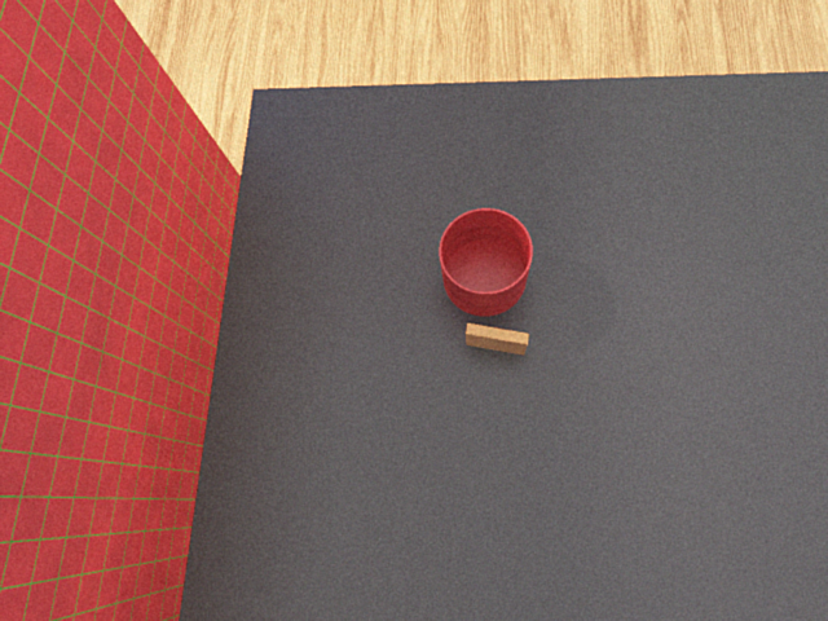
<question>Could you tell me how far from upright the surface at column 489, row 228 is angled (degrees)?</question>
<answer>0 deg</answer>
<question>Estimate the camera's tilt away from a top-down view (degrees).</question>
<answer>18 deg</answer>
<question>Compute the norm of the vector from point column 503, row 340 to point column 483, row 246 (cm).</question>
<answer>15.8 cm</answer>
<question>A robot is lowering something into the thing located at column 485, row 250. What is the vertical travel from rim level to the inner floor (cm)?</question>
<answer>8.9 cm</answer>
